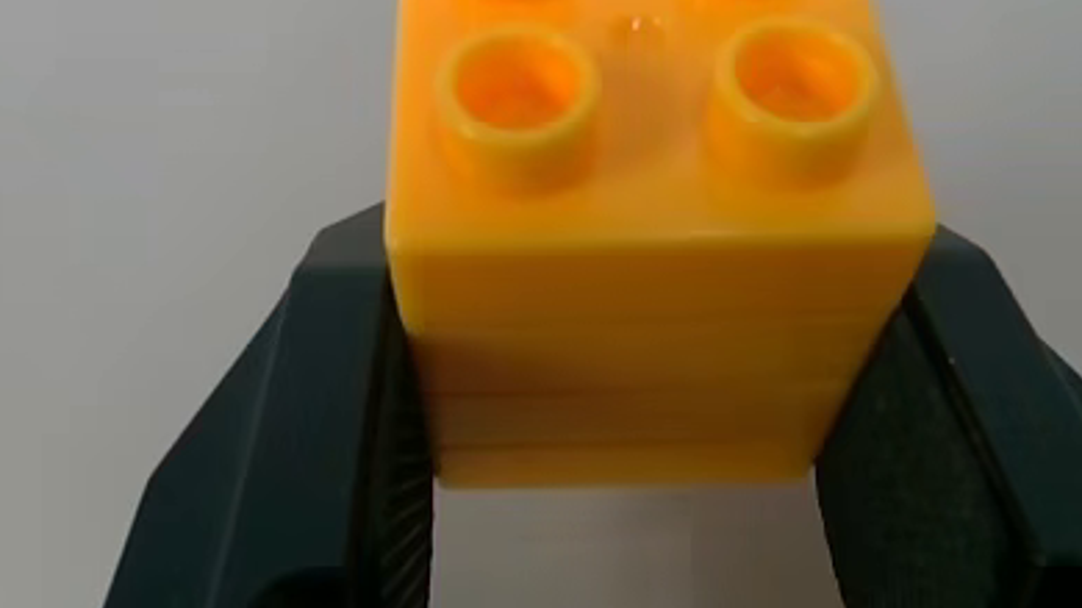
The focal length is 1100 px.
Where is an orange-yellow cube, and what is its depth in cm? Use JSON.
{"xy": [658, 220], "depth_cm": 6.6}
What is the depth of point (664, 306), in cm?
7.0
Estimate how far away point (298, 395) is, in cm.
6.5
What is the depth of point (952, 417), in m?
0.064
